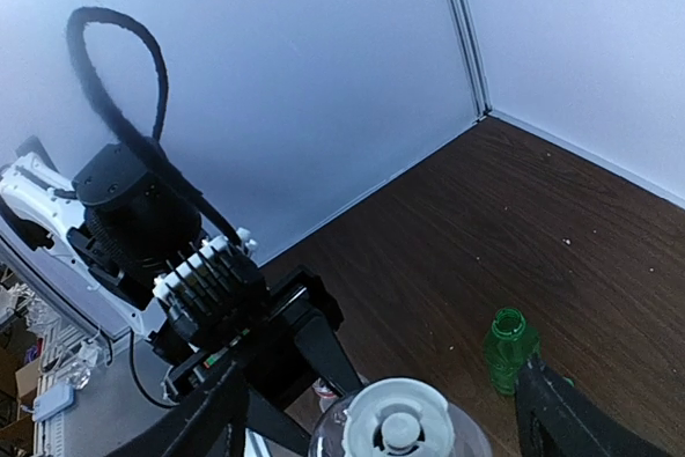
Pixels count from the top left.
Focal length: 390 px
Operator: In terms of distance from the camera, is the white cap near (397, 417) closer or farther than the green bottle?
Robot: closer
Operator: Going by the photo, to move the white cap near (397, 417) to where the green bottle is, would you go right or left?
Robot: right
